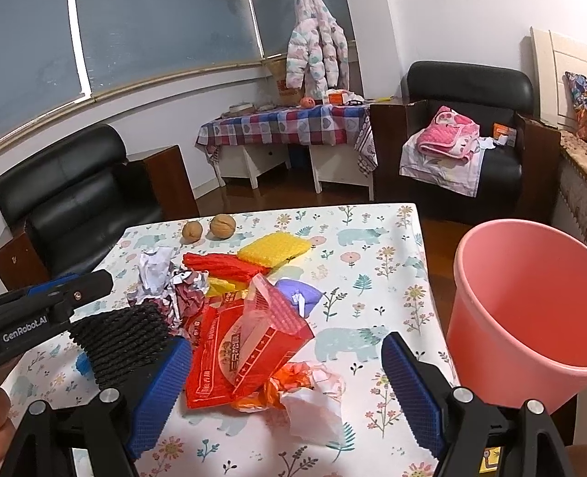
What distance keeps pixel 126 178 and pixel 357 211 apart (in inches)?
46.83

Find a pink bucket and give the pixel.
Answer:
[538, 317]

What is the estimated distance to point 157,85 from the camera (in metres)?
1.547

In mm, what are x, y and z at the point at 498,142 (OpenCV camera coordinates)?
(988, -487, 1046)

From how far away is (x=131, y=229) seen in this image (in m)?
0.505

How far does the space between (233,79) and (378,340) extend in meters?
2.372

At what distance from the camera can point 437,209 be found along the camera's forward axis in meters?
1.240

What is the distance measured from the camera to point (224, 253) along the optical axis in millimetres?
382

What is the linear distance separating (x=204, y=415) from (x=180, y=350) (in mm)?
128

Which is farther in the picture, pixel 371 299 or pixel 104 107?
pixel 104 107

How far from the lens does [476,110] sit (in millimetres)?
1220

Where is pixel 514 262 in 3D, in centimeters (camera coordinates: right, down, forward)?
(28.7, 2.4, 28.5)

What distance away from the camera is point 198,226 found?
419 millimetres

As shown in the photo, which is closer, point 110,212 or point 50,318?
point 50,318

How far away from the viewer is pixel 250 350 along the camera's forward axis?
0.480 feet

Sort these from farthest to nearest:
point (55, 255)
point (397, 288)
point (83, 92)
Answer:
point (83, 92) → point (55, 255) → point (397, 288)

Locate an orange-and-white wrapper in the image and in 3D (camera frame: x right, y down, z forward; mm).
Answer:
[308,395], at (9, 88, 143)

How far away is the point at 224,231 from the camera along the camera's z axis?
15.94 inches

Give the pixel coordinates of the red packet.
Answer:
(239, 349)

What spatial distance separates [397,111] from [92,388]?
136.8 centimetres
